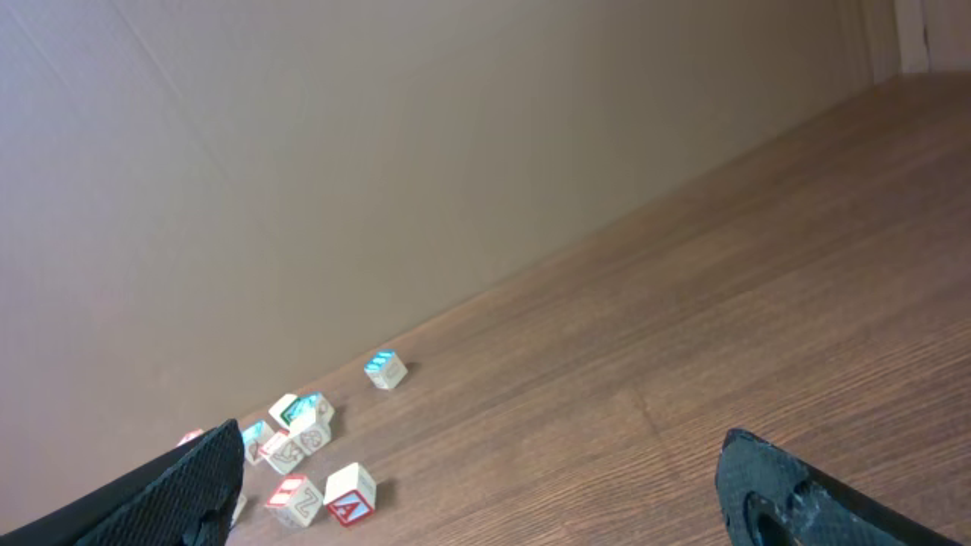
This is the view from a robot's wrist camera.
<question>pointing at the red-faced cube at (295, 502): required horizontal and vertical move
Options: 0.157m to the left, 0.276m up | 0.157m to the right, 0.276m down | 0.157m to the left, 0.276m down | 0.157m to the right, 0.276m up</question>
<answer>0.157m to the left, 0.276m down</answer>
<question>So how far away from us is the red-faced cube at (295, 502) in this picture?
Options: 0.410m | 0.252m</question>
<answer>0.410m</answer>
